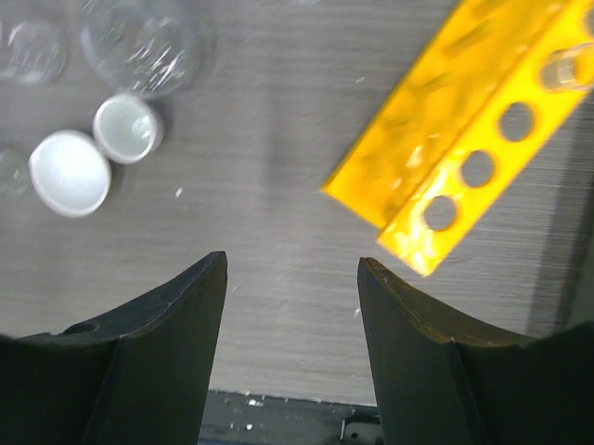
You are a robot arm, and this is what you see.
what depth is the spot at pixel (334, 221) at
A rough figure will do. -> 31 centimeters.
What's the distance to the spot at pixel (87, 270) from the camera position? A rough figure will do. -> 33 centimeters.
Based on this photo, what's the distance between the spot at pixel (25, 237) and the spot at pixel (87, 270)? A rough figure will do. -> 6 centimeters.
i need the depth for the spot at pixel (239, 135)
A rough figure will do. -> 30 centimeters.
Measure the straight-line distance from the spot at pixel (413, 360) to the spot at pixel (239, 135). A rough figure will do. -> 25 centimeters.
the spot at pixel (413, 360) further from lens than the spot at pixel (25, 237) -> Nope.
